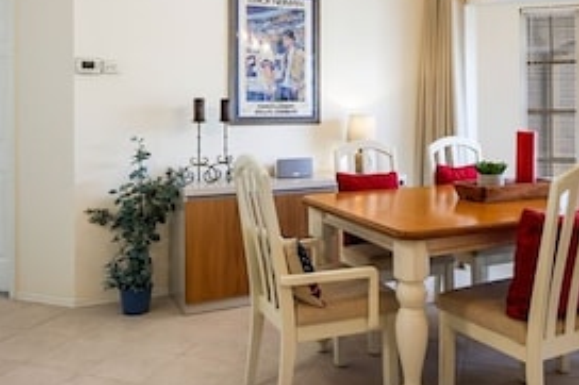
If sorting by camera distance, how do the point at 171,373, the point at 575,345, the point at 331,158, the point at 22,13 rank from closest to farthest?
the point at 575,345 < the point at 171,373 < the point at 22,13 < the point at 331,158

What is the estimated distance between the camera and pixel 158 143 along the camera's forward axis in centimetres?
396

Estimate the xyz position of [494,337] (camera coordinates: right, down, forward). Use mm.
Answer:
(770, 525, 2194)

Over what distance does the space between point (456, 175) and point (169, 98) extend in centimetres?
198

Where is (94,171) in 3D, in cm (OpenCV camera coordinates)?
(-124, -16, 381)

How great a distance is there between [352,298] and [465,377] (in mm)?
816

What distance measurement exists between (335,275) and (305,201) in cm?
77

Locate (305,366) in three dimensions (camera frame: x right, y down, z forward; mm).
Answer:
(90, 834, 2968)

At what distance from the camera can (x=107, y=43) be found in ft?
12.2

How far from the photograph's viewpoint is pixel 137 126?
12.8 feet

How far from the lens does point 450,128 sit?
4467 millimetres

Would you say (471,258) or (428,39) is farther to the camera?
(428,39)

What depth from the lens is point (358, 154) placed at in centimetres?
365

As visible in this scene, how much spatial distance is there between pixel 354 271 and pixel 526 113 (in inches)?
111

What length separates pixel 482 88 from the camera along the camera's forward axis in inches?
177

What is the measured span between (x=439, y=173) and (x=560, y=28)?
1844 millimetres

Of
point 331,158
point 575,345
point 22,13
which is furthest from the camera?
point 331,158

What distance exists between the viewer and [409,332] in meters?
2.25

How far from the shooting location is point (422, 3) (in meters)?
4.65

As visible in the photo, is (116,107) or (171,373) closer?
(171,373)

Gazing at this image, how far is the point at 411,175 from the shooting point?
4827 millimetres

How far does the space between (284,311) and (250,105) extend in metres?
2.19

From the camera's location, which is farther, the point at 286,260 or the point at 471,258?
the point at 471,258
